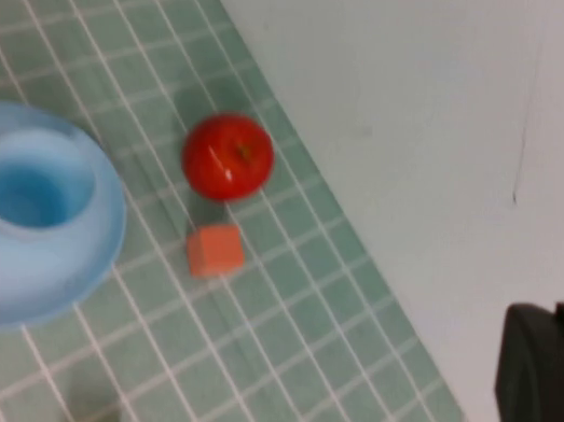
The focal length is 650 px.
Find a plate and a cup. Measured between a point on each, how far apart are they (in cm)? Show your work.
Plate: pixel (14, 289), depth ≈ 50.1 cm
Cup: pixel (35, 188), depth ≈ 52.2 cm
Offset in the image plane ≈ 7.6 cm
Depth offset = 52.2 - 50.1 = 2.1 cm
Distance = √(offset in the image plane² + depth offset²) = √(7.6² + 2.1²) = 7.9 cm
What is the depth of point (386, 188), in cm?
61.8
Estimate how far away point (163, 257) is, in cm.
57.3
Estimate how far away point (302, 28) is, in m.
0.621
